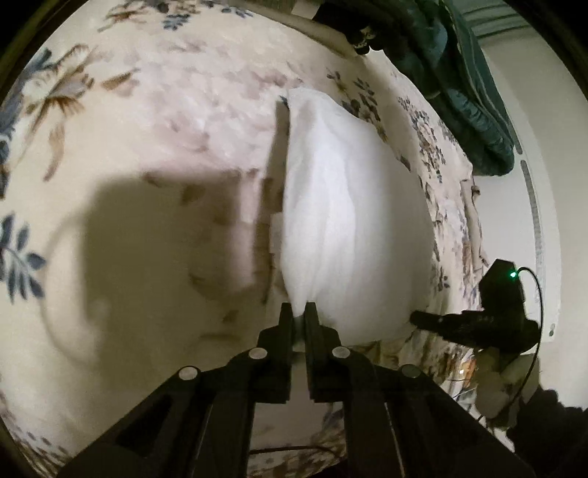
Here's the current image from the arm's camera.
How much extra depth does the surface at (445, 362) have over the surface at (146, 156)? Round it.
25 centimetres

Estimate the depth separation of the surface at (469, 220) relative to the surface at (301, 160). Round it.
39 centimetres

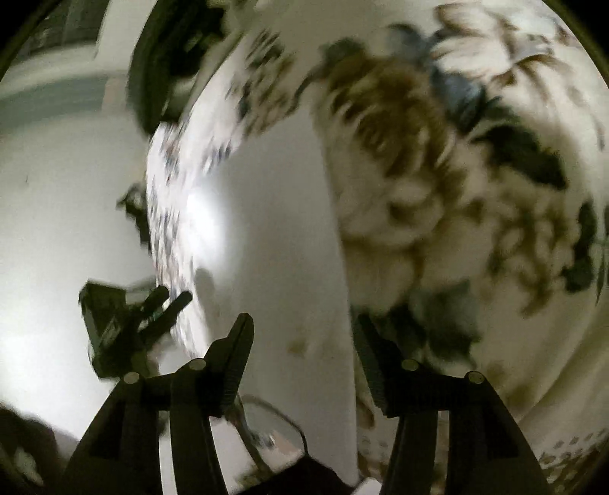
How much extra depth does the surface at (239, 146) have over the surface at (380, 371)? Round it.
15 centimetres

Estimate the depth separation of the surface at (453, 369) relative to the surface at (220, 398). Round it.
4 centimetres

